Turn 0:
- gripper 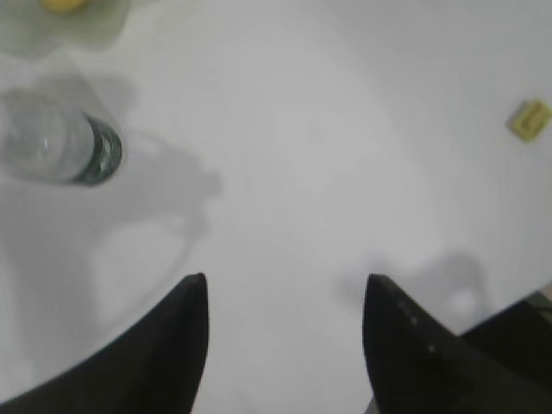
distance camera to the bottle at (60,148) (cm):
26.7
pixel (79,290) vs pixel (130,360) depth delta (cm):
29.6
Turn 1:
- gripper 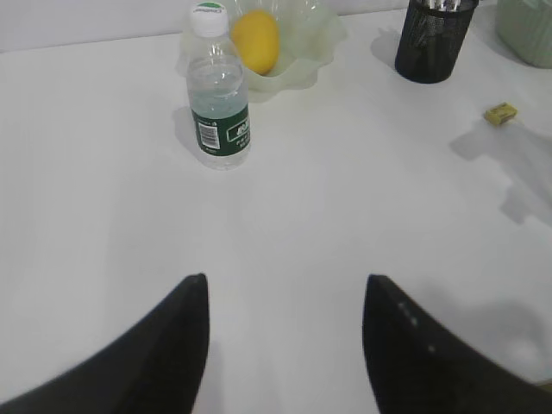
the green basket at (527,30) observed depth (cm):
57.8
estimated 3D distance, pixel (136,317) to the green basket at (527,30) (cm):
60.1
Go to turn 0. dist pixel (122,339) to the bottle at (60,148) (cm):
21.8
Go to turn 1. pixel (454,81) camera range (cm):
57.5
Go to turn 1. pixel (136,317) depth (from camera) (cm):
36.7
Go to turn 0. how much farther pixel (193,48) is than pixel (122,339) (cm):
29.2
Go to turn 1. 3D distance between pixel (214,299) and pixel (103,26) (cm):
46.7
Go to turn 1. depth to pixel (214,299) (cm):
37.7
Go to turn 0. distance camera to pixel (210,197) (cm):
37.3
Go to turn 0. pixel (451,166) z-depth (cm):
37.2
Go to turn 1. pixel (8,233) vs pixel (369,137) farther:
pixel (369,137)
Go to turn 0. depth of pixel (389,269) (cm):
37.1
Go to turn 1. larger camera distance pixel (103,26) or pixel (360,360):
pixel (103,26)
